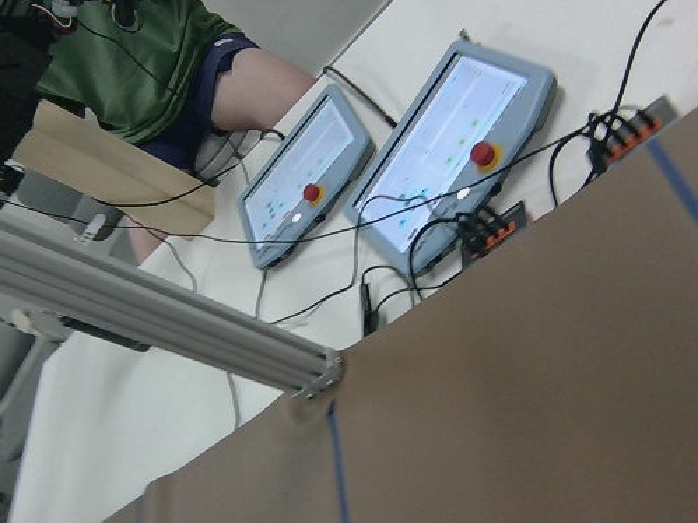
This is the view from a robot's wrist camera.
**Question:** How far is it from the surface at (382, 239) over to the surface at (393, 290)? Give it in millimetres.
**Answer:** 71 millimetres.

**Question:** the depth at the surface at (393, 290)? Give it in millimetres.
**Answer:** 856 millimetres.

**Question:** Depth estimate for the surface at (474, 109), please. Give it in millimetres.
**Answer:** 835 millimetres.

